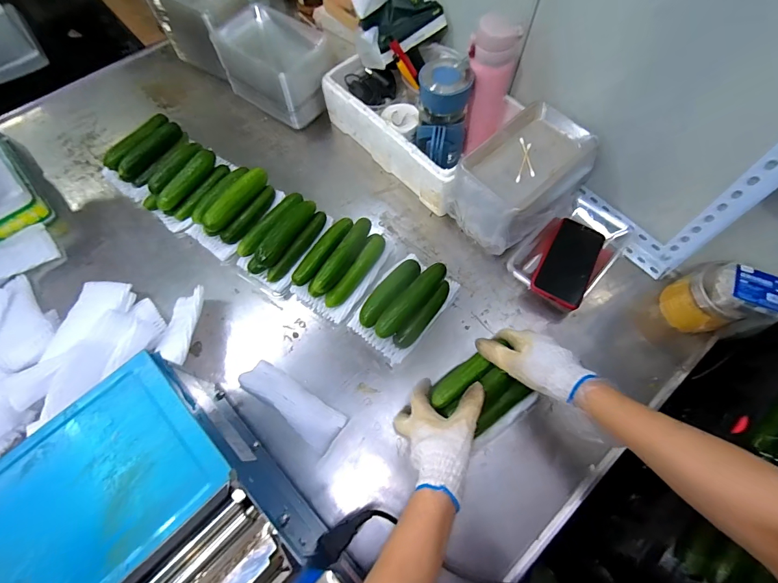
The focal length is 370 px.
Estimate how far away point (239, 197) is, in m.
0.59
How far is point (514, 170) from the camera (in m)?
0.54
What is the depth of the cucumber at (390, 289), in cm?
57.6
